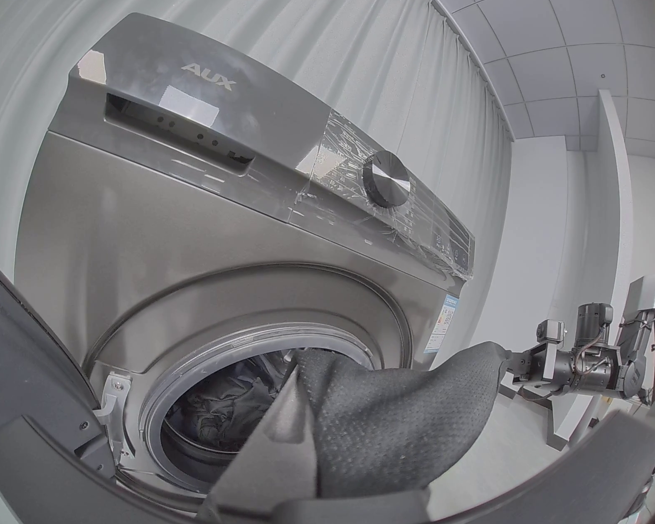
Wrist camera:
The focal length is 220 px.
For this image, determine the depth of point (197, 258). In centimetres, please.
Approximately 14.2 cm.
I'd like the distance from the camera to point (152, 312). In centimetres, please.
Approximately 13.5 cm.
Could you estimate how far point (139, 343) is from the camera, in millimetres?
Approximately 133 mm.
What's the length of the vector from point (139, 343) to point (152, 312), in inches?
Approximately 1.3 in.
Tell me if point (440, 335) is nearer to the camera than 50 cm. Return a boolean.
True
